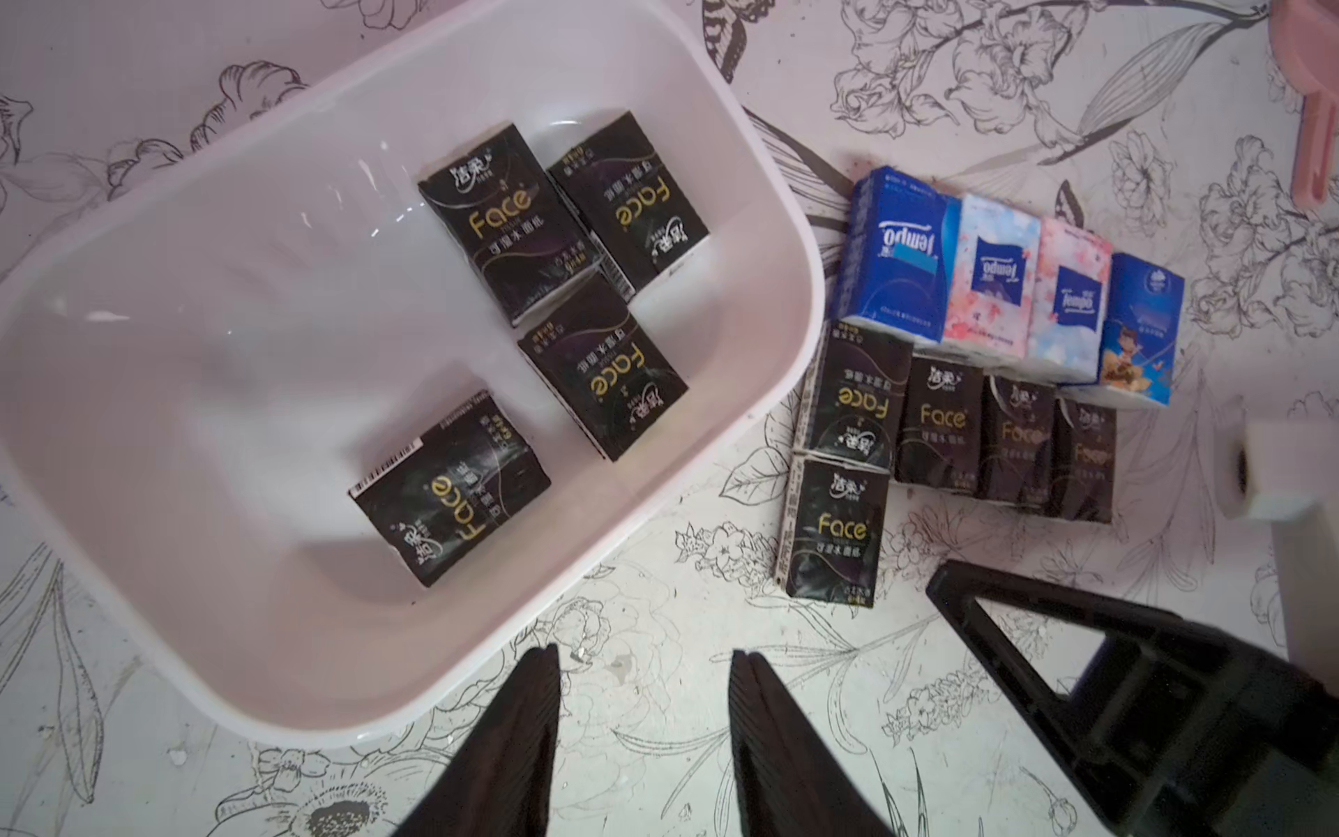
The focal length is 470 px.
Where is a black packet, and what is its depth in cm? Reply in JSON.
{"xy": [467, 475], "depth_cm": 18.6}
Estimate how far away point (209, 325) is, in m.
0.188
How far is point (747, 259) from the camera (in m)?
0.212
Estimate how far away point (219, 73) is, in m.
0.193
